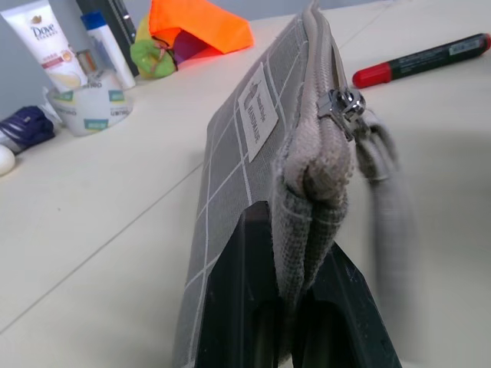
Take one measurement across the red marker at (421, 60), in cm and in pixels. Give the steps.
Real span: about 1.8 cm
Endpoints: (419, 52), (425, 70)
Span in the image = sqrt((425 - 419)^2 + (70 - 52)^2) = 19 px
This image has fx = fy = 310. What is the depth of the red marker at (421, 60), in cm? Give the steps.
Depth = focal length * real span / span in the image = 310 * 1.8 / 19 = 29.4 cm
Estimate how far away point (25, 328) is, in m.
0.178
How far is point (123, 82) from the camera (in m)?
0.548
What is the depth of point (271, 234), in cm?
6.3
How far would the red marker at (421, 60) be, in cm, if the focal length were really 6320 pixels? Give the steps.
Depth = focal length * real span / span in the image = 6320 * 1.8 / 19 = 598.7 cm
